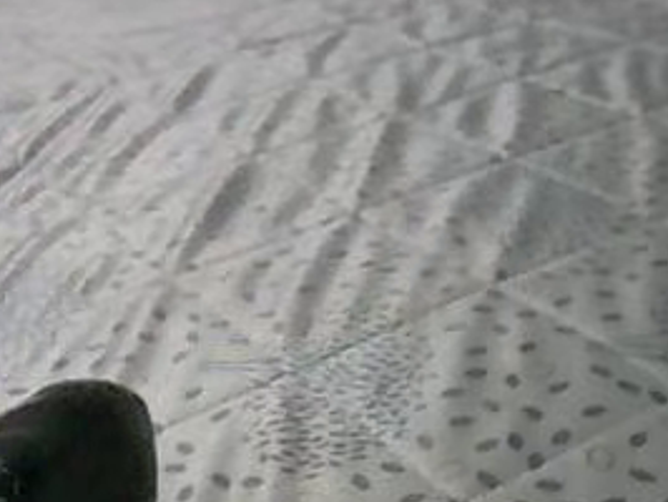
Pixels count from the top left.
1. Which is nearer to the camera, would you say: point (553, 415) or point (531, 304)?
point (553, 415)
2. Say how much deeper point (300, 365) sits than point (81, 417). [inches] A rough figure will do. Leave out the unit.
12
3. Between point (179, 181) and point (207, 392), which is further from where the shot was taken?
point (179, 181)
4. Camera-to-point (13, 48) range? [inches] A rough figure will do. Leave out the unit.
32
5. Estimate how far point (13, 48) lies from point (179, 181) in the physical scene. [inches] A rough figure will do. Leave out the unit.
13
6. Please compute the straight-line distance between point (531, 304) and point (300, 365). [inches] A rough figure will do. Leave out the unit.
4
